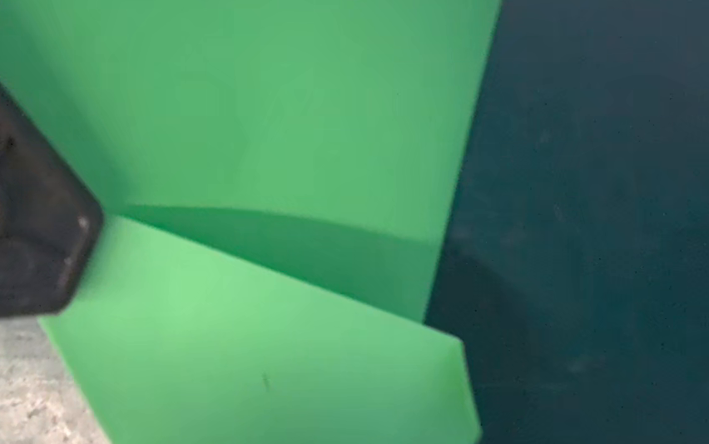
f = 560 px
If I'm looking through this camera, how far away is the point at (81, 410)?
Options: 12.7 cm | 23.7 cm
12.7 cm
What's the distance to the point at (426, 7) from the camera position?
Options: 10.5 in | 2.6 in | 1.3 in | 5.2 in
5.2 in
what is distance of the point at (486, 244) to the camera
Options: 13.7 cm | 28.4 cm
13.7 cm
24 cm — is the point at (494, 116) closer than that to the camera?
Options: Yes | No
Yes
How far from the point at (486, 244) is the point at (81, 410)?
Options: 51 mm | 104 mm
104 mm
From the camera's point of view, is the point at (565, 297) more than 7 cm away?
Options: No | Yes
Yes
